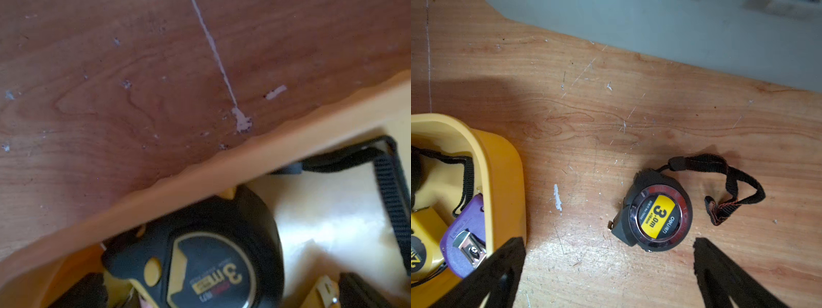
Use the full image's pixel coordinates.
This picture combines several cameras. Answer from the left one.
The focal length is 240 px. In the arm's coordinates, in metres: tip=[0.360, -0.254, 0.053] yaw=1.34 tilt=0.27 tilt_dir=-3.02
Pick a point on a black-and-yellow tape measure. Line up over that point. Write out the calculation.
Black-and-yellow tape measure: pixel (215, 273)
Where the gripper would land: (215, 285)
Error right in the picture ~ 0.000 m
Error up in the picture ~ 0.008 m
Picture right, in the arm's axes = (cos(yaw), sin(yaw)) = (cos(1.34), sin(1.34)) = (0.229, 0.973)
Picture up, in the arm's axes = (-sin(yaw), cos(yaw)) = (-0.973, 0.229)
Move = error right * picture right + error up * picture up = 0.000 * (0.229, 0.973) + 0.008 * (-0.973, 0.229) = (-0.008, 0.002) m
Goal = tip + move = (0.360, -0.254) + (-0.008, 0.002) = (0.352, -0.252) m
Length of the move = sqrt((-0.008)**2 + 0.002**2) = 0.008 m
Lined up already (within 0.02 m)? 0.008 < 0.02, so yes
